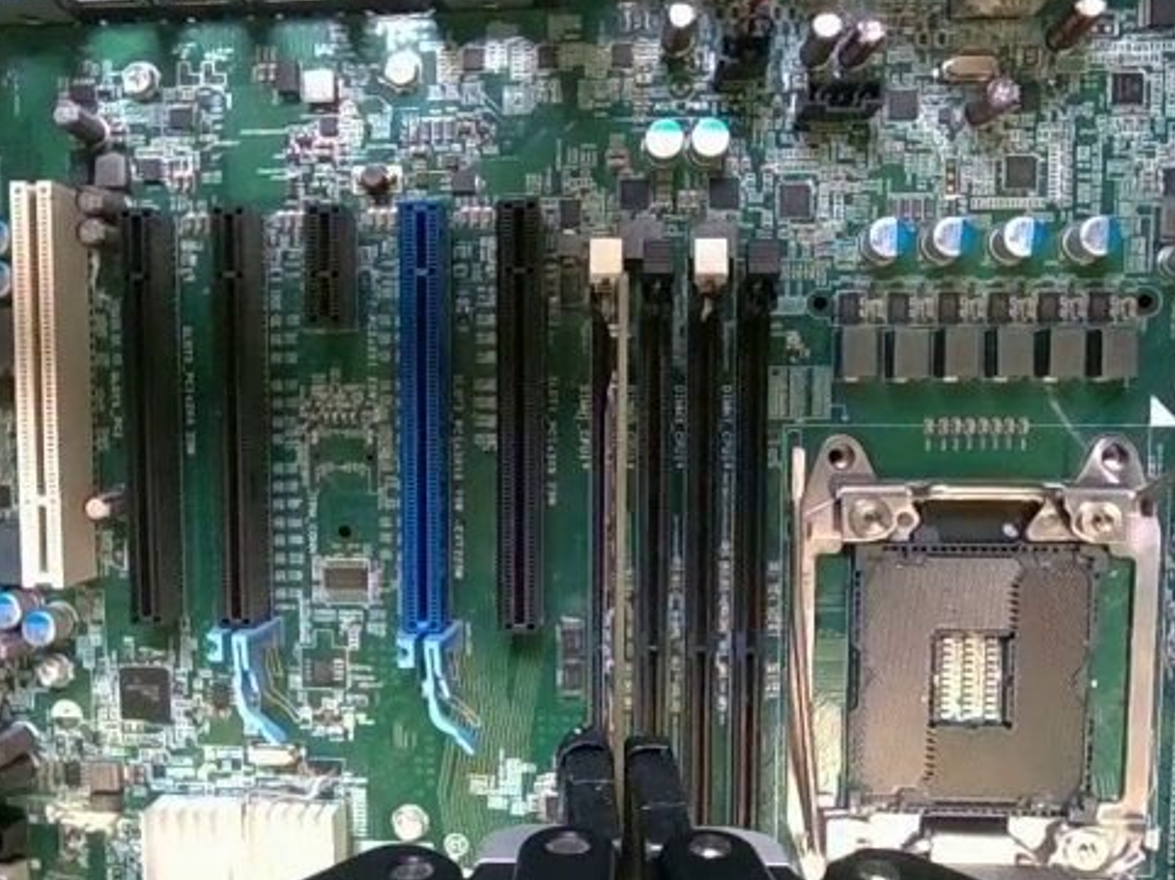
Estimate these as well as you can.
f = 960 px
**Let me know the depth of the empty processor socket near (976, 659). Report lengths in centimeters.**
20 cm

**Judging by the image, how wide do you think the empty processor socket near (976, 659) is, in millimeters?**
48 mm

